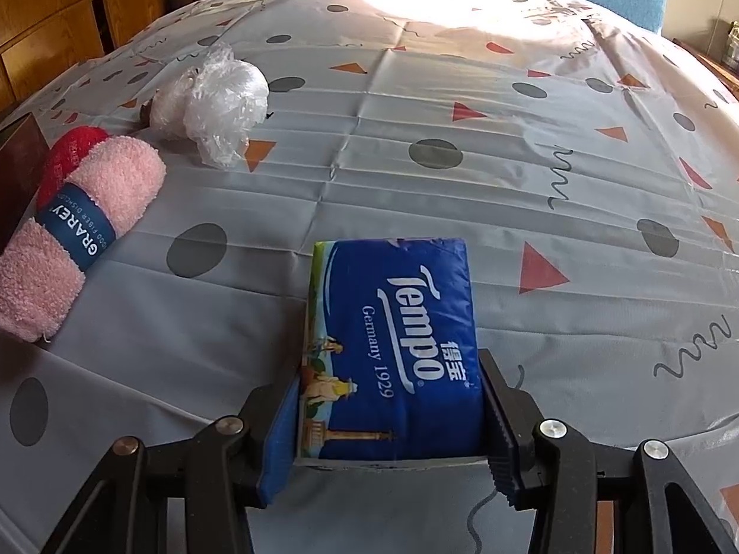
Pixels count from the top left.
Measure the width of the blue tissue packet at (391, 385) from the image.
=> 5.0 centimeters
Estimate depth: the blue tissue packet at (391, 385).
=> 9.5 centimeters
